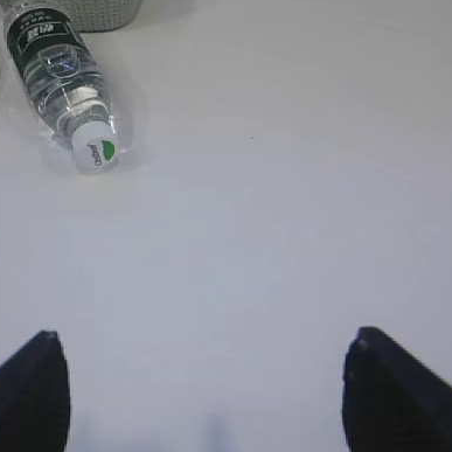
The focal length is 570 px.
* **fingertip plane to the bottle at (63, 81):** 338 millimetres
